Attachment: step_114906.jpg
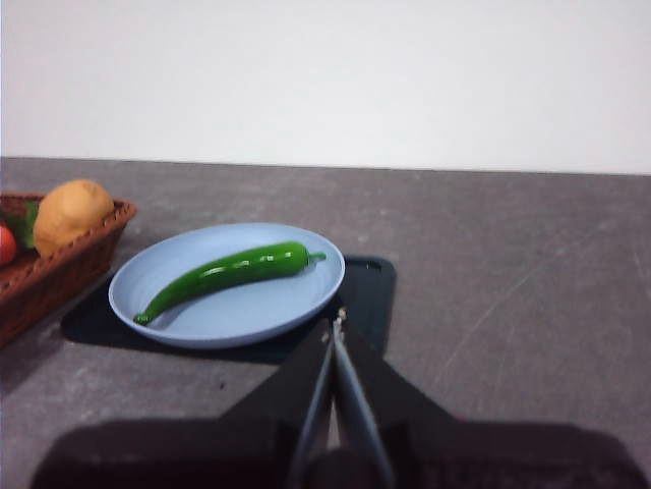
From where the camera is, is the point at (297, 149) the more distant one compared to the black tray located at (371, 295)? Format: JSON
{"estimate": true}

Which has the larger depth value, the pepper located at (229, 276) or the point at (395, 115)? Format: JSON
{"estimate": "point at (395, 115)"}

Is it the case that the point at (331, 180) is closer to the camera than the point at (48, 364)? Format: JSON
{"estimate": false}

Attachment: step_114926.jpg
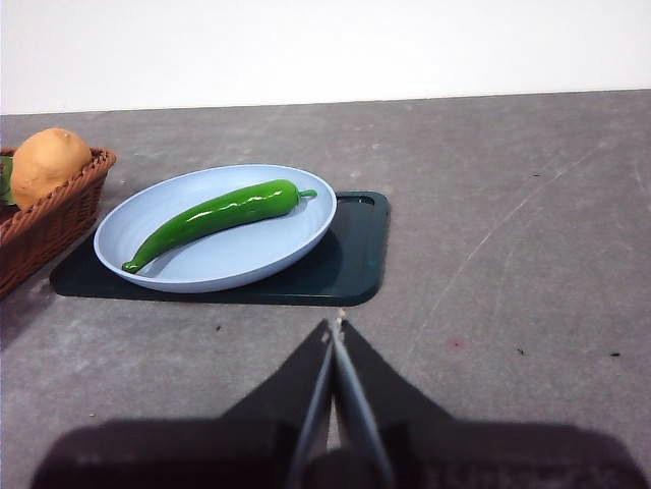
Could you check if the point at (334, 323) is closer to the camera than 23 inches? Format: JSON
{"estimate": true}

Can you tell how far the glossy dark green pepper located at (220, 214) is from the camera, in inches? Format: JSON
{"estimate_in": 15.4}

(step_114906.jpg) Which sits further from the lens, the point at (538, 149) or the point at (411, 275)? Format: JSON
{"estimate": "point at (538, 149)"}

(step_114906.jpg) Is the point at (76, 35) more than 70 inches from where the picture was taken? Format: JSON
{"estimate": false}

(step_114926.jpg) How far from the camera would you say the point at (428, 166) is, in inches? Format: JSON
{"estimate_in": 19.7}

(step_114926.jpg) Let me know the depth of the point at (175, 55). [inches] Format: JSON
{"estimate_in": 28.3}

